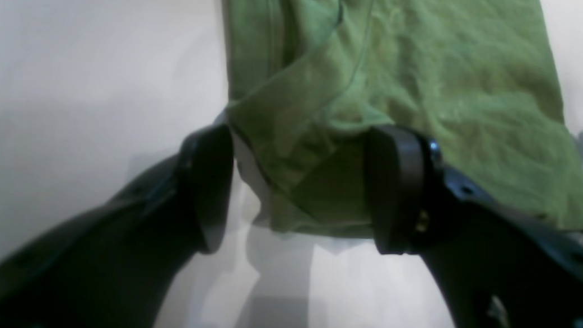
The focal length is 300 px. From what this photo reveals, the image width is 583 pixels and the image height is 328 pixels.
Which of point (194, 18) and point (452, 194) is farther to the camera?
point (194, 18)

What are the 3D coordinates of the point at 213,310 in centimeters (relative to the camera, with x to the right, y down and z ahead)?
(-3.1, 5.9, 12.4)

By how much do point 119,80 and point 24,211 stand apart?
5.7cm

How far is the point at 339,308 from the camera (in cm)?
14.1

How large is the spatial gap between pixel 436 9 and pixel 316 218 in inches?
6.01

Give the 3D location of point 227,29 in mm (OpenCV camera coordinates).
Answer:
(-30, -64, 144)

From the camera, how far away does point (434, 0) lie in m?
0.185

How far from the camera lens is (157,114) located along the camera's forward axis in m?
0.127

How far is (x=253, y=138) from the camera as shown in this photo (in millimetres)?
130

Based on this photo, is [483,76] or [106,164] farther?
[483,76]

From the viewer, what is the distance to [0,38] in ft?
0.370

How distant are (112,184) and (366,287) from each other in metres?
0.121

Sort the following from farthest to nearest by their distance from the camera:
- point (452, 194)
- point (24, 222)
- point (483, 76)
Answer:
point (483, 76), point (24, 222), point (452, 194)

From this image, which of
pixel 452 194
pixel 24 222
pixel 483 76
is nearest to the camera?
pixel 452 194

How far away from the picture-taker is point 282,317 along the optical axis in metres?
0.132

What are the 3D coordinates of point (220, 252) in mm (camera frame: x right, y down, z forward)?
(-29, 37, 128)

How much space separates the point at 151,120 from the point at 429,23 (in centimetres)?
16.2

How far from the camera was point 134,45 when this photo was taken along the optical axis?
5.06 inches

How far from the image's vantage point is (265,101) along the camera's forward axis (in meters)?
0.124

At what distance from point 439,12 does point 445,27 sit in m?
0.011

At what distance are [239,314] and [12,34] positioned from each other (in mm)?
137

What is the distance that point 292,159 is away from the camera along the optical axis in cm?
12.5
